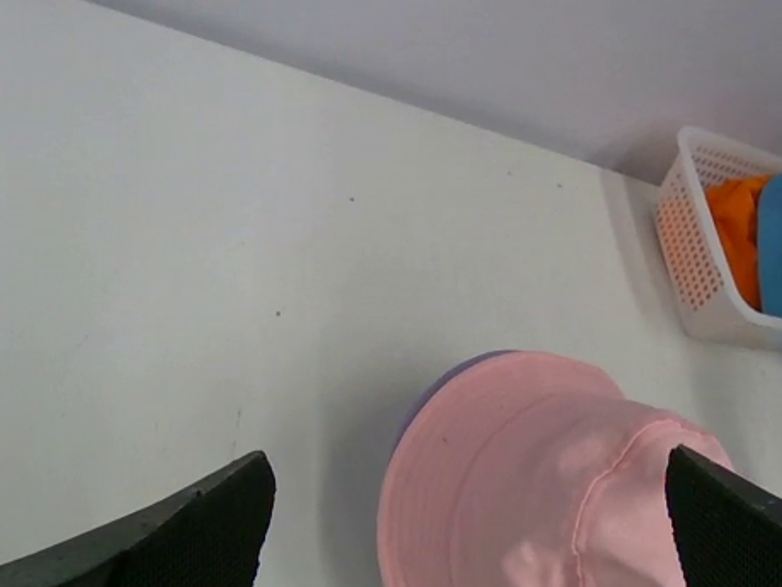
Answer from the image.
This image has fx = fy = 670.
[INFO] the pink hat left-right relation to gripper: right
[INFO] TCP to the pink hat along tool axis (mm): 52
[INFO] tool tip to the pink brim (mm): 235
